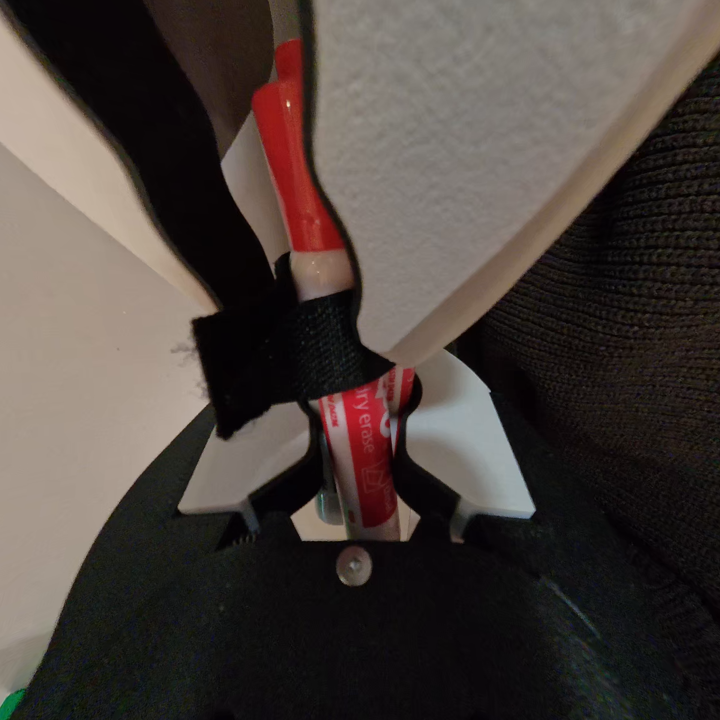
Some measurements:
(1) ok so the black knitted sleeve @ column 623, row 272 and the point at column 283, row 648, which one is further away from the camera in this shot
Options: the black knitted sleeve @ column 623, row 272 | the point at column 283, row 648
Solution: the black knitted sleeve @ column 623, row 272
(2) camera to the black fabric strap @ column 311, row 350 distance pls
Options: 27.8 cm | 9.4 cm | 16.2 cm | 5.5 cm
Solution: 5.5 cm
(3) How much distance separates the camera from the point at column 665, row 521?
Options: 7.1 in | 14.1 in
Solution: 7.1 in
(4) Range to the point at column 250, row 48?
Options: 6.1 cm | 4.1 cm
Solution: 6.1 cm
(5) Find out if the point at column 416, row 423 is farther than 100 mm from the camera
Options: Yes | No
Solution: No
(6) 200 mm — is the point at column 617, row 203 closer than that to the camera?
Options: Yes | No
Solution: Yes
